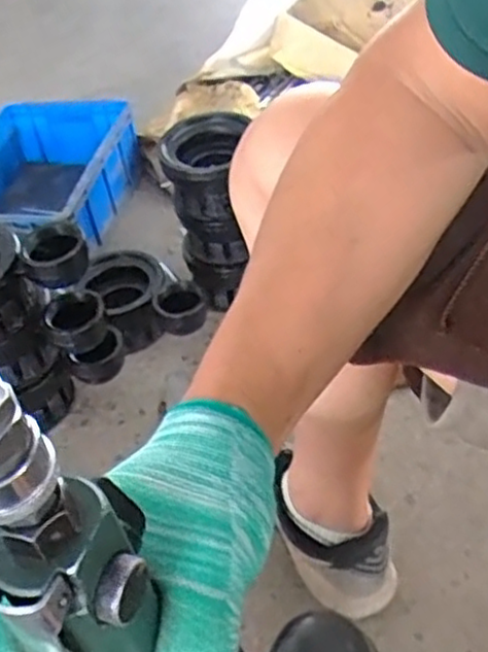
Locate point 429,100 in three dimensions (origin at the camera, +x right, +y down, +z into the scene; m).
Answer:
(0.099, -0.120, 0.362)

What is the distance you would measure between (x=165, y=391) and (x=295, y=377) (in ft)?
2.131

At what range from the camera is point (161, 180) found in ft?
4.201

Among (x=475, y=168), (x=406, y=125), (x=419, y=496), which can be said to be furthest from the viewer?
(x=419, y=496)

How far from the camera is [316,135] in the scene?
0.375m

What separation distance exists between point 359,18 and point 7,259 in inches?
38.03

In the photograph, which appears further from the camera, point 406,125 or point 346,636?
point 346,636

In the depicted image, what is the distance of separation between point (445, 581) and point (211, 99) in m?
0.990

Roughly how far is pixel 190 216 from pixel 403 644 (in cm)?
57.2

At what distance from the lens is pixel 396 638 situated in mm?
719

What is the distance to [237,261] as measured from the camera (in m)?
0.992

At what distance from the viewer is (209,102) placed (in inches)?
54.02

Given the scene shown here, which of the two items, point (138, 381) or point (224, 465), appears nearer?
point (224, 465)

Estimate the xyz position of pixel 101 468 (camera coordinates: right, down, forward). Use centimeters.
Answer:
(-18.2, 17.9, 90.0)

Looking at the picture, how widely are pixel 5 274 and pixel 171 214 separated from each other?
51.1cm

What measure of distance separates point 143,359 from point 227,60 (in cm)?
68.5

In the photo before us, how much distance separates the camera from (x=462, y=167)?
0.379m

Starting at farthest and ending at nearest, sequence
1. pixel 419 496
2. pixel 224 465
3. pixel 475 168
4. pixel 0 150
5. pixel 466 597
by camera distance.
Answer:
1. pixel 0 150
2. pixel 419 496
3. pixel 466 597
4. pixel 475 168
5. pixel 224 465

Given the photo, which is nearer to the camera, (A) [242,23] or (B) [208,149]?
(B) [208,149]

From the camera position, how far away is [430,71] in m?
0.355

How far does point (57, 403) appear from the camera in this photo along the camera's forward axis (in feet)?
3.039

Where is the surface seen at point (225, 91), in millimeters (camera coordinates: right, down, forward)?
(-36, -468, 1348)

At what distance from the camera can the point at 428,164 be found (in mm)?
360
